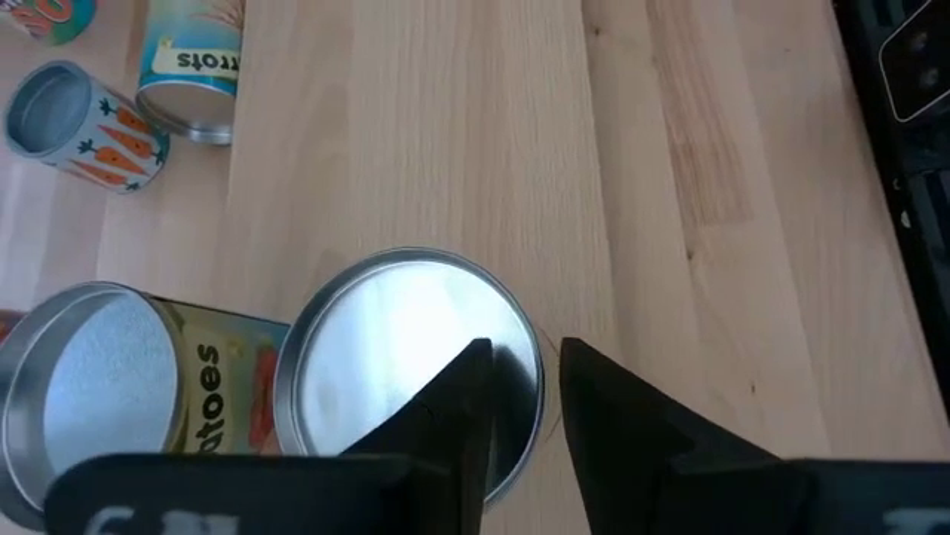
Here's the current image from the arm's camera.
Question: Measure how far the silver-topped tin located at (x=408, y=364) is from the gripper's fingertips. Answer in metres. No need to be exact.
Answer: That's about 0.03 m.

